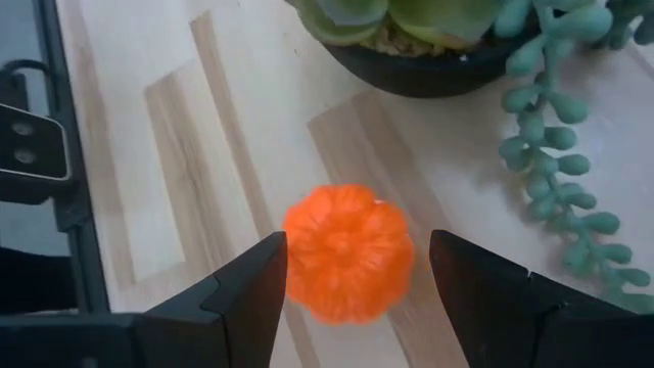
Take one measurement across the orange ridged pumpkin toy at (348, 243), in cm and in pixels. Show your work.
Physical span ≈ 4.7 cm
Opposite edges: (345, 185), (353, 322)
Apparent span = sqrt((353 - 345)^2 + (322 - 185)^2) = 137 px
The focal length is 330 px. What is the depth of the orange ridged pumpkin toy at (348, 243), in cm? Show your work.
Depth = focal length * physical span / apparent span = 330 * 4.7 / 137 = 11.3 cm
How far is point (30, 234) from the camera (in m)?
0.206
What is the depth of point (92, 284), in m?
0.188
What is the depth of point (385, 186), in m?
0.149
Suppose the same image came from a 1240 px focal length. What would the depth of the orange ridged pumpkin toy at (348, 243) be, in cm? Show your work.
Depth = focal length * physical span / apparent span = 1240 * 4.7 / 137 = 42.5 cm
